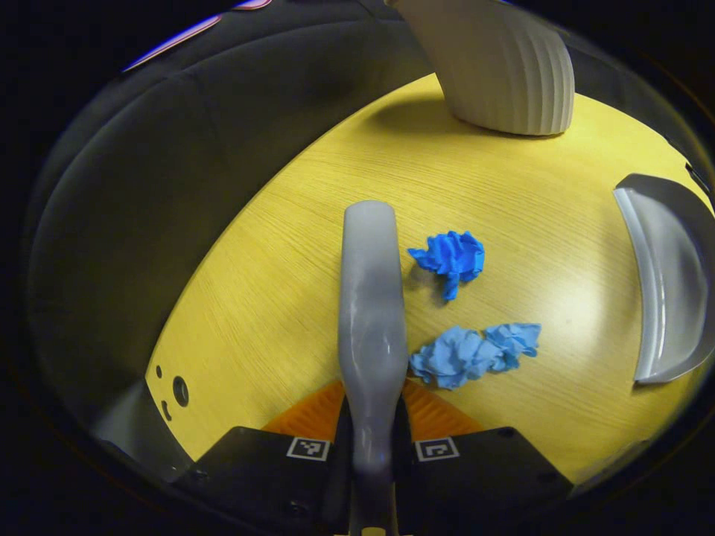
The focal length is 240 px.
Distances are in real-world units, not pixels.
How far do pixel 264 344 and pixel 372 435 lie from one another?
0.136 meters

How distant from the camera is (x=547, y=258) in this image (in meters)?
0.135

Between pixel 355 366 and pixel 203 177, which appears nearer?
pixel 355 366

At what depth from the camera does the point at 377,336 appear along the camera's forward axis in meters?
0.109

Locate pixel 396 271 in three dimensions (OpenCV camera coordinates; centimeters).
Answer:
(2.1, 0.2, 12.9)

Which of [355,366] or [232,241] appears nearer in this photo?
[355,366]

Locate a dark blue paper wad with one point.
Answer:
(451,256)

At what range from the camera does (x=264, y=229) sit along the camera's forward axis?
10.31 inches

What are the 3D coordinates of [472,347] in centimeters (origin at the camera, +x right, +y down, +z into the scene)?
(6.4, 5.0, 11.5)

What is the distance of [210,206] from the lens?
0.254m

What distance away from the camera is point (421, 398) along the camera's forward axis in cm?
10.6

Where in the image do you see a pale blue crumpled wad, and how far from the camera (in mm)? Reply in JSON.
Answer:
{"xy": [472, 354], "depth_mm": 113}

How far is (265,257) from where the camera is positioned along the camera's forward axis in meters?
0.237

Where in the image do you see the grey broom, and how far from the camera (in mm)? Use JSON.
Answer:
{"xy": [372, 312], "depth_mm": 115}

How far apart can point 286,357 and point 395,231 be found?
13.8cm

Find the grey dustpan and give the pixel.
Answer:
(674, 275)

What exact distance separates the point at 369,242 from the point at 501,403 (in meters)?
0.141

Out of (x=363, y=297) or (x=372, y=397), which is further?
(x=363, y=297)

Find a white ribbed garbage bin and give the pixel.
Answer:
[498, 66]

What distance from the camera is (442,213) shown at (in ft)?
0.612

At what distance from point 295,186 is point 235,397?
0.280 meters

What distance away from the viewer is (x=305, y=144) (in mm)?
314
